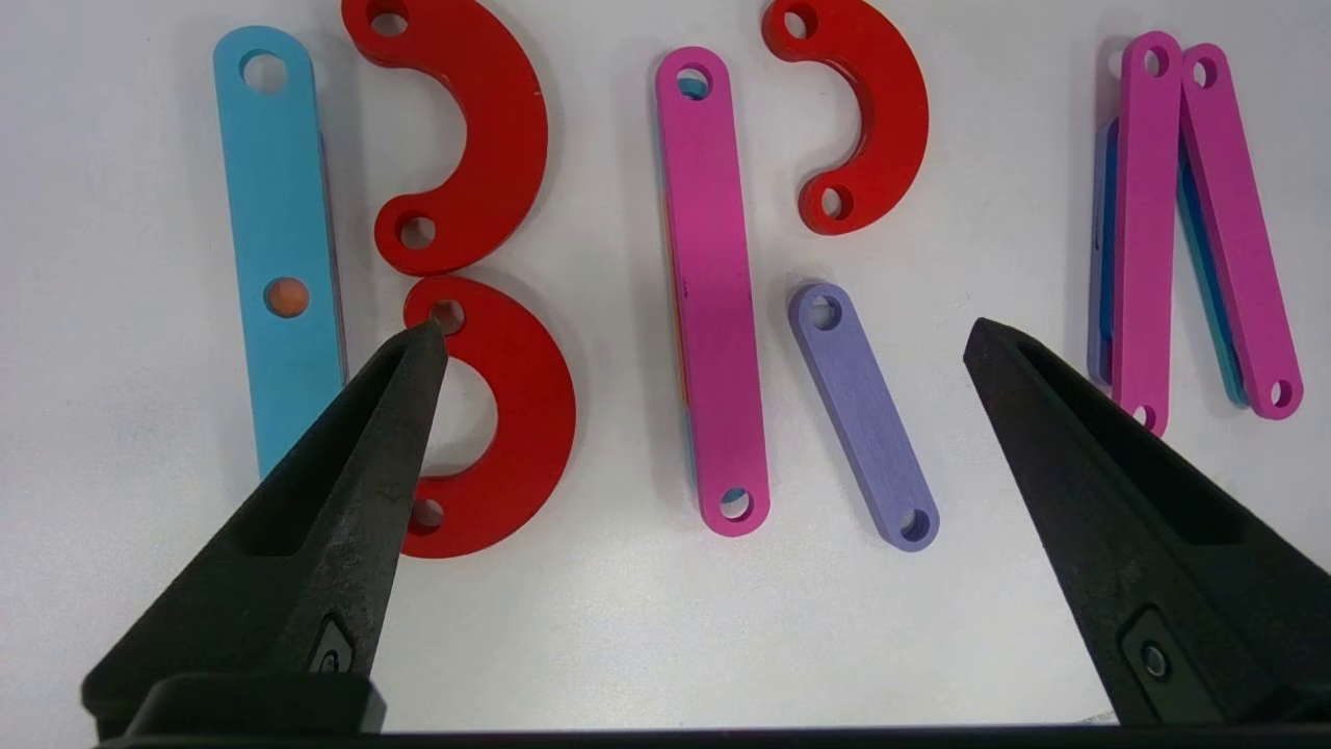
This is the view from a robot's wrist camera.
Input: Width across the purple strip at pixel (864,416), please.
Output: approximately 2.0 cm
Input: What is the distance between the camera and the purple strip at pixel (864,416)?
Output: approximately 19.7 cm
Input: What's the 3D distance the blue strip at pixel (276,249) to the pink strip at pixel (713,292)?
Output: approximately 10.8 cm
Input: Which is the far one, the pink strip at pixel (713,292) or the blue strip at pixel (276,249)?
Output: the pink strip
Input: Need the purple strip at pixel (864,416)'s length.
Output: approximately 8.8 cm
